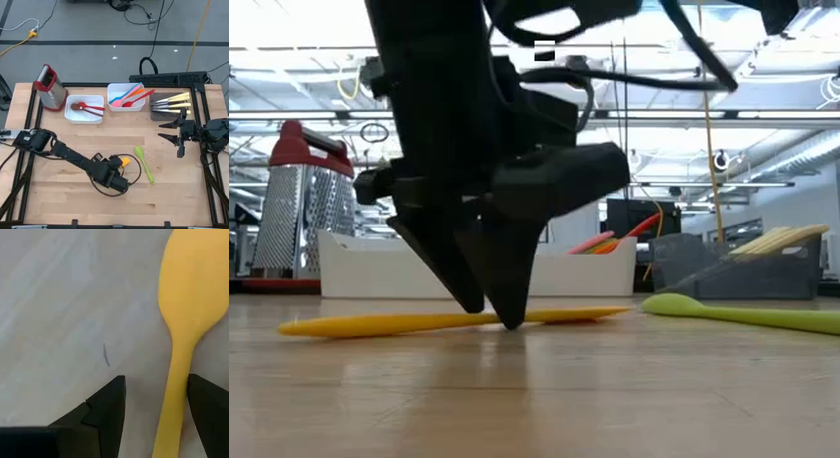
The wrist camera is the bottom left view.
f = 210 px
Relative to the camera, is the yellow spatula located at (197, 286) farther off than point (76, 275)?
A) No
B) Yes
A) No
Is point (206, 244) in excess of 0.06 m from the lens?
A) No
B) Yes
B) Yes
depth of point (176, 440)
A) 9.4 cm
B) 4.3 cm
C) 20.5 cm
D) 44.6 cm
A) 9.4 cm
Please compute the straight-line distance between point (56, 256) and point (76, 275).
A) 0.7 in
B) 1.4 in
A) 0.7 in
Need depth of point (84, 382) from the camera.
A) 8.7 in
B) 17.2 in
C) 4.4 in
C) 4.4 in
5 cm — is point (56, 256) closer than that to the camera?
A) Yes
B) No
B) No
